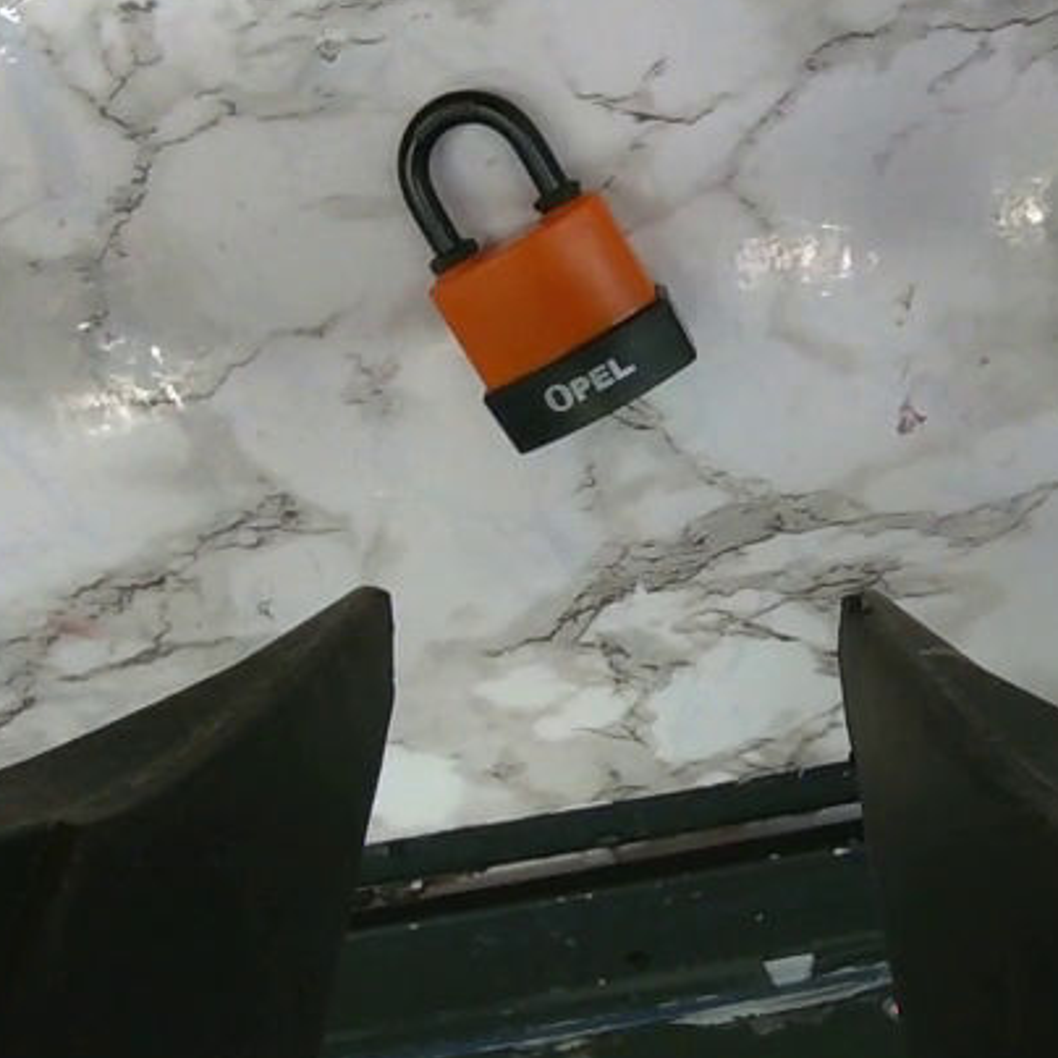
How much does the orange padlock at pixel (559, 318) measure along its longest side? 72 millimeters
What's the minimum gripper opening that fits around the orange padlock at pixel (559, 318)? 41 millimeters
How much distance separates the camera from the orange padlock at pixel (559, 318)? 214 millimeters
